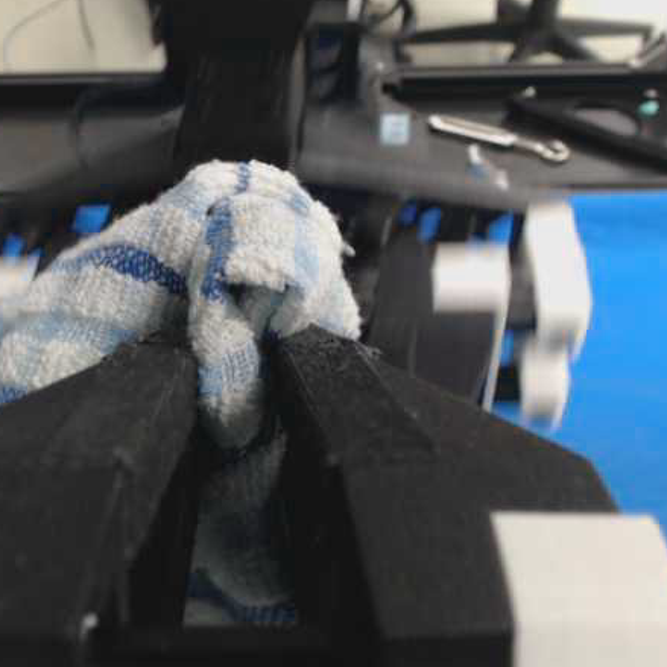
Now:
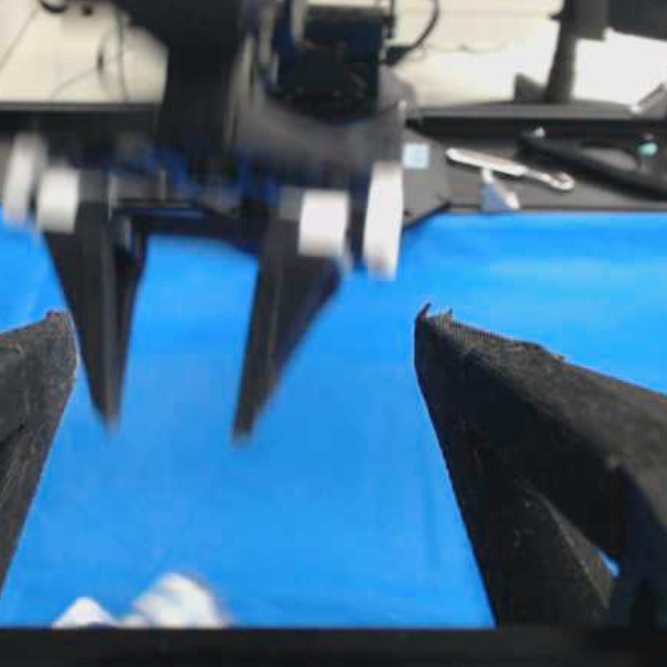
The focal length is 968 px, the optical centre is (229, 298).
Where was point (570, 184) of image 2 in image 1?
[565, 155]
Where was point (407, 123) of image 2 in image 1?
[384, 89]
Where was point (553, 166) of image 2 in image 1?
[545, 132]
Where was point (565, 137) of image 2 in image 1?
[558, 97]
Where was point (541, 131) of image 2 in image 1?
[531, 91]
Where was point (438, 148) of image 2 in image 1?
[419, 117]
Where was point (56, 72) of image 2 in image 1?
[16, 5]
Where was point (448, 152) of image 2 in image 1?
[431, 120]
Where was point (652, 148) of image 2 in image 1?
[653, 106]
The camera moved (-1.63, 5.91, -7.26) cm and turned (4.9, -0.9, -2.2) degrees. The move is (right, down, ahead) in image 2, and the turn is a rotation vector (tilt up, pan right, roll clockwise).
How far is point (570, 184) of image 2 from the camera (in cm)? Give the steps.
Match in image 1: (565, 155)
Lens distortion: small
With the camera's turn undone = (565, 155) rotated by (-4.9, 0.9, 2.2) degrees = (583, 251)
Disparity in y = 251 - 184 = 67 px
Pixels from centre = 251 - 298 = -47 px
Depth = (focal length · move down - pixels from centre · move ahead) / disparity = (968 · 5.91 - (-47) · (-7.26)) / 67 = (5720.88 - 341.22) / 67 = 5379.66 / 67 = 80.3 cm
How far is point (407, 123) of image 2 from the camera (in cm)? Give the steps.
Match in image 1: (384, 89)
Lens distortion: small
With the camera's turn undone = (384, 89) rotated by (-4.9, 0.9, 2.2) degrees = (404, 180)
Disparity in y = 180 - 123 = 57 px
Pixels from centre = 180 - 298 = -118 px
Depth = (focal length · move down - pixels from centre · move ahead) / disparity = (968 · 5.91 - (-118) · (-7.26)) / 57 = (5720.88 - 856.68) / 57 = 4864.2 / 57 = 85.3 cm
